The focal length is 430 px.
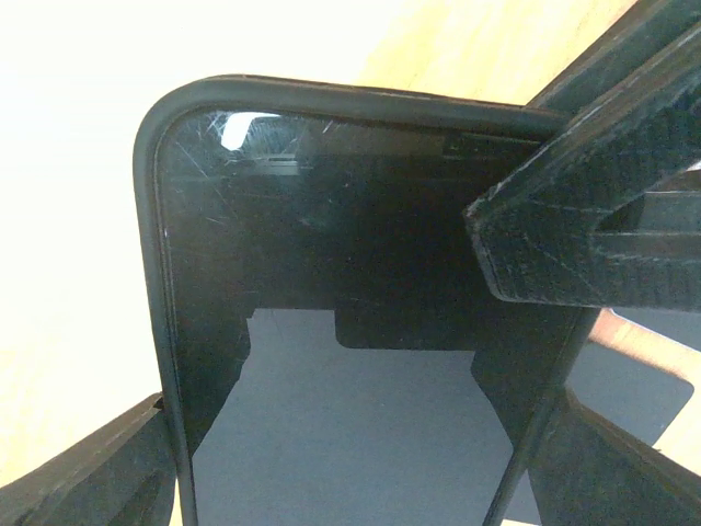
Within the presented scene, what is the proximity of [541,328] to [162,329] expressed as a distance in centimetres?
6.7

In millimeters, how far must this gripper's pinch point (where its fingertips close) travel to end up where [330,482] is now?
18

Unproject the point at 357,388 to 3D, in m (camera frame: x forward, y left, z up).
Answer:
(0.084, -0.002, -0.025)

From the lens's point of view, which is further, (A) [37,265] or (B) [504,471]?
(A) [37,265]

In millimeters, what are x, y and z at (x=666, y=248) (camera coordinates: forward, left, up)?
(55, -41, 2)

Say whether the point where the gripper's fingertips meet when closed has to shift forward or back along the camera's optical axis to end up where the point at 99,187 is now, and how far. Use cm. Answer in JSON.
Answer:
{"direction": "forward", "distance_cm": 8.3}

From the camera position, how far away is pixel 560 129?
6.1cm

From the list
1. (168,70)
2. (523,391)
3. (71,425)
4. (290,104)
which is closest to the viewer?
(290,104)

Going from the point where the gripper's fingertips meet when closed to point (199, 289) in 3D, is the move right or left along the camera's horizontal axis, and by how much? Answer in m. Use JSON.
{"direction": "left", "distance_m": 0.025}

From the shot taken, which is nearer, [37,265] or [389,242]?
[389,242]

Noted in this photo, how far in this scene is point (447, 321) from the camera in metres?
0.077

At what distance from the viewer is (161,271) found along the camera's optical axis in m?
0.070

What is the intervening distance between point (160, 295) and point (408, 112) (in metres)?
0.049

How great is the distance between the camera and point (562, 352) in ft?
0.254

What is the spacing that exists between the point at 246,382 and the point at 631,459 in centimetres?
6.4

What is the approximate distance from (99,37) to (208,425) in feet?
0.493

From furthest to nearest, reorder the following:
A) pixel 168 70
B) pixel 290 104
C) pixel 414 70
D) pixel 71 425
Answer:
pixel 71 425 → pixel 414 70 → pixel 168 70 → pixel 290 104

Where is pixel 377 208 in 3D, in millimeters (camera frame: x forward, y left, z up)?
(67, -5, 8)

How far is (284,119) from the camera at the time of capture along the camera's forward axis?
60 mm

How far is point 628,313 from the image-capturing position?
0.292m

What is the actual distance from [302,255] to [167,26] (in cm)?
14.1

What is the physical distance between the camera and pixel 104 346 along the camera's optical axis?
206mm

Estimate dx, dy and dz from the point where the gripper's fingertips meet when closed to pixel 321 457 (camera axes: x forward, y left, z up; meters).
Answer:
(-0.002, 0.006, -0.009)

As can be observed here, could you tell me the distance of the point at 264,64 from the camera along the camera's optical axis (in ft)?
0.579

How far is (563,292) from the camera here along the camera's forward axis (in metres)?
0.060

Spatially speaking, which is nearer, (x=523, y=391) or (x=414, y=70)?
(x=523, y=391)
